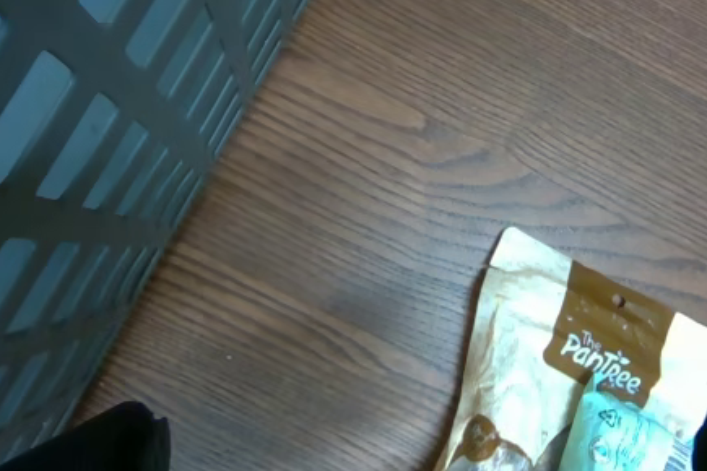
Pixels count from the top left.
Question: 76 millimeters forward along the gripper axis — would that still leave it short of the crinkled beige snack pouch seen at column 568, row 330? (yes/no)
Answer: Yes.

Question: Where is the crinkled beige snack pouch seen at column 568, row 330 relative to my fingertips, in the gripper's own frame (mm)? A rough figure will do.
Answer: Measured from the fingertips in the gripper frame, the crinkled beige snack pouch seen at column 568, row 330 lies 82 millimeters right, 90 millimeters down and 162 millimeters forward.

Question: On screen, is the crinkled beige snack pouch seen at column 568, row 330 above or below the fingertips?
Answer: The crinkled beige snack pouch seen at column 568, row 330 appears above the fingertips in the picture.

